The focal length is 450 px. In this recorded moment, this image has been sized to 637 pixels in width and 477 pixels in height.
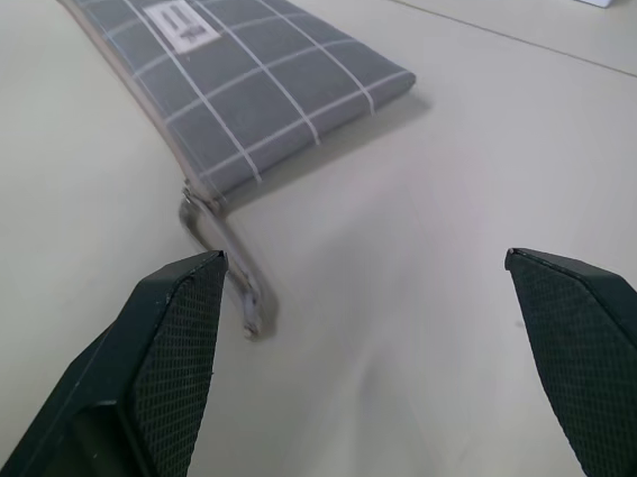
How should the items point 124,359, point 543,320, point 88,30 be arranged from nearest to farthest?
1. point 124,359
2. point 543,320
3. point 88,30

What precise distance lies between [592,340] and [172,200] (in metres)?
0.179

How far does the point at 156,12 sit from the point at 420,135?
185 millimetres

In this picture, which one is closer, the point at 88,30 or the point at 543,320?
the point at 543,320

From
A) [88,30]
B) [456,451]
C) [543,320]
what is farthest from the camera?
[88,30]

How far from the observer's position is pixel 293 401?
149mm

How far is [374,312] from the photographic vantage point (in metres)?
0.168

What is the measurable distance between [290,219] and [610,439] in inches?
5.85

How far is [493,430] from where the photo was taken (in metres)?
0.139

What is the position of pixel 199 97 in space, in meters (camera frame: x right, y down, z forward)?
(-0.061, -0.073, 0.228)

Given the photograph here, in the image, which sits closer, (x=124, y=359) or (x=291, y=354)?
(x=124, y=359)

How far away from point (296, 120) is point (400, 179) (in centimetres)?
5.8

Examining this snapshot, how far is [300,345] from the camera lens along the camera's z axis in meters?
0.161

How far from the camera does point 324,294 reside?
17.4 cm

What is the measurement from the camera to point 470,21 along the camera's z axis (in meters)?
0.310

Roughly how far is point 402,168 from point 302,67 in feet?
0.267

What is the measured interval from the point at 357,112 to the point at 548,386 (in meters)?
0.174

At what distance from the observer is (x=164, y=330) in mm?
67

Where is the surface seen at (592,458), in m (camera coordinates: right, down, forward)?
(0.044, 0.036, 0.070)

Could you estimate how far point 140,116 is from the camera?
246 millimetres

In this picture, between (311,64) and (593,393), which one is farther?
(311,64)

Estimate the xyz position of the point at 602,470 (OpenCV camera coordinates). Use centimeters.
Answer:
(4.4, 3.6, 6.8)

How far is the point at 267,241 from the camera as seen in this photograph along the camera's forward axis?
190mm
